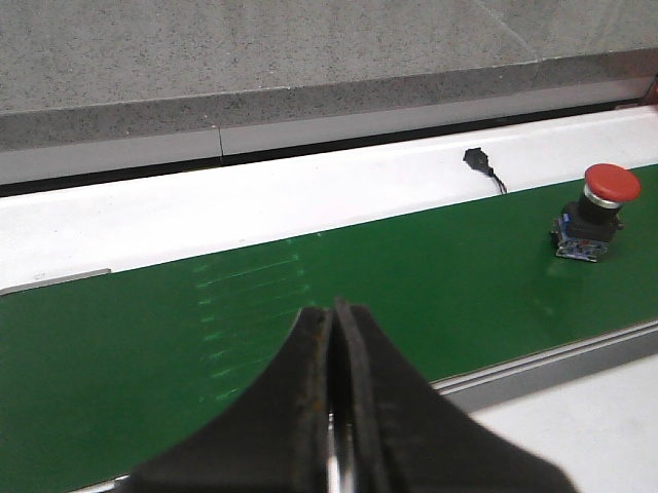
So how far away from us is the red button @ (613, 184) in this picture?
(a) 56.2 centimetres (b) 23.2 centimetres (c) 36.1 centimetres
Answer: (c) 36.1 centimetres
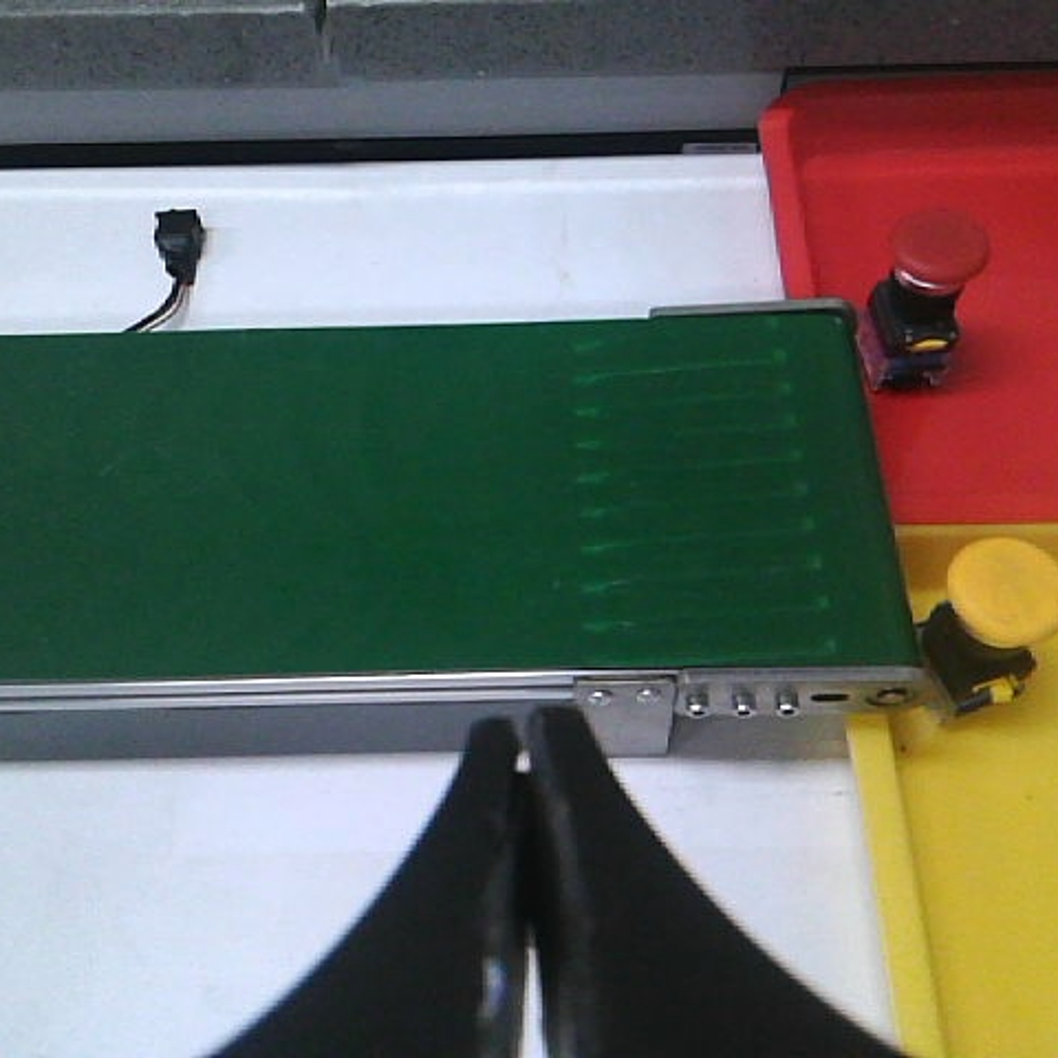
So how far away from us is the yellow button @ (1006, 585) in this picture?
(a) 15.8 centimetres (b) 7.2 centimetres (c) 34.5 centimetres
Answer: (c) 34.5 centimetres
